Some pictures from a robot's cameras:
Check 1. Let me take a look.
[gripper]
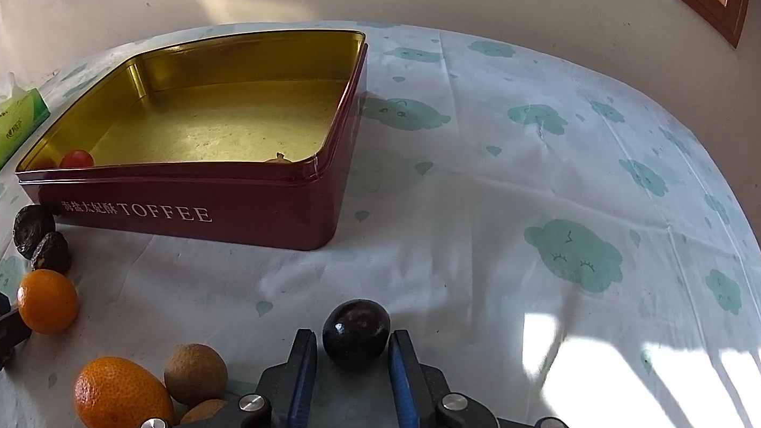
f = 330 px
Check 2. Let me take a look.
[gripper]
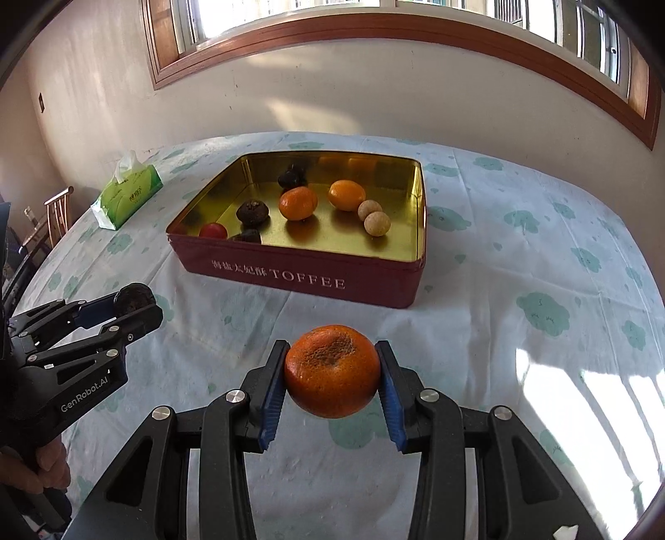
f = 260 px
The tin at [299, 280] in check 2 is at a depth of 20.1 centimeters.
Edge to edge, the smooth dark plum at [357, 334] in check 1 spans 2.6 centimeters.
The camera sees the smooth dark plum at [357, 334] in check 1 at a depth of 11.1 centimeters.
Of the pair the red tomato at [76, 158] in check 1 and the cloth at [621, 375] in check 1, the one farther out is the red tomato.
